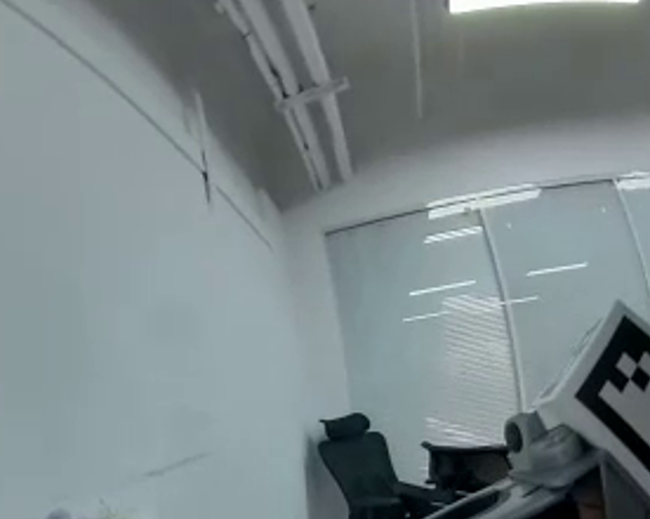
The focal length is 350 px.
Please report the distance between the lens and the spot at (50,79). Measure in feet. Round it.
2
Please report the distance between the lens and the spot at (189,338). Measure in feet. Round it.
3
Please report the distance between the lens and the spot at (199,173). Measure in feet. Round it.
4
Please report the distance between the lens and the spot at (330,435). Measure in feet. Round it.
6
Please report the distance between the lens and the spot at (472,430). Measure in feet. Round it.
6
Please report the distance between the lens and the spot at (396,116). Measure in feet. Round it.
8
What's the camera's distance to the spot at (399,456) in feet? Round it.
6
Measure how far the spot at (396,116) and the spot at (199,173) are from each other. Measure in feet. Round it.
5
